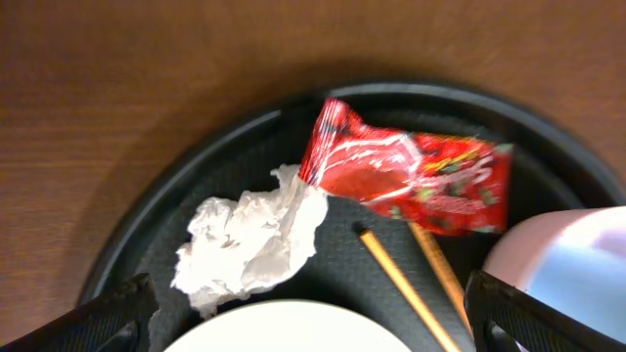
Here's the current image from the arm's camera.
<question>To put a marker next to the white tissue seen at <248, 249> on the side farthest from the red shiny wrapper seen at <428, 179>, should it go on the left or right of the white tissue seen at <248, 249> in the photo?</question>
<answer>left</answer>
<question>If motion from the red shiny wrapper seen at <428, 179>'s position to the white tissue seen at <248, 249>'s position continued one more equal step, would it end up to the left or right of the white tissue seen at <248, 249>?</question>
<answer>left</answer>
<question>Treated as a south-up map, would the red shiny wrapper seen at <428, 179> lie to the south of the white tissue seen at <248, 249>?</question>
<answer>yes</answer>
<question>Would the left arm have the shorter reach to the round black tray seen at <561, 180>, if arms stood at the photo's left and right edges?</question>
<answer>no</answer>
<question>With y pointing up, when moving the mouse from the red shiny wrapper seen at <428, 179> to the white tissue seen at <248, 249>, is the vertical offset negative or positive?</question>
<answer>negative</answer>
